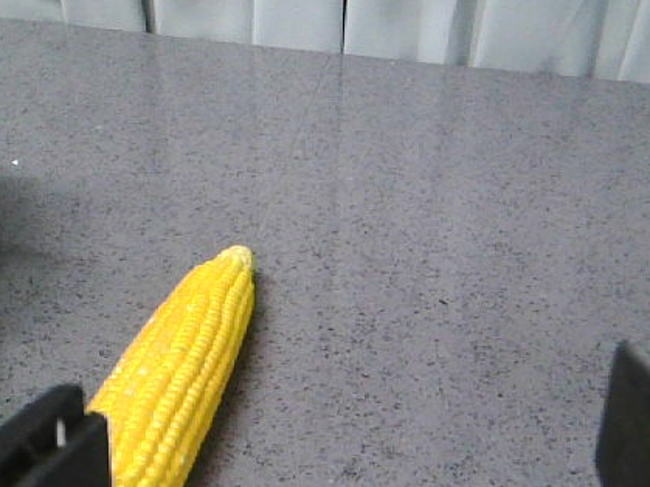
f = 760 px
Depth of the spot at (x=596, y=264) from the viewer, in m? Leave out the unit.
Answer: 0.492
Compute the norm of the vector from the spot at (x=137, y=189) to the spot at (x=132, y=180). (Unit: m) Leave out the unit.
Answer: 0.013
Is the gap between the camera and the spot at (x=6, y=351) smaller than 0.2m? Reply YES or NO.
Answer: NO
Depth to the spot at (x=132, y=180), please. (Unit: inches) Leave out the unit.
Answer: 21.7
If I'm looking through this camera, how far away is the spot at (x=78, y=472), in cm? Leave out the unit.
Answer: 10.7
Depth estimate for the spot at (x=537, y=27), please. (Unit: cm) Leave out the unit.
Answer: 70.8
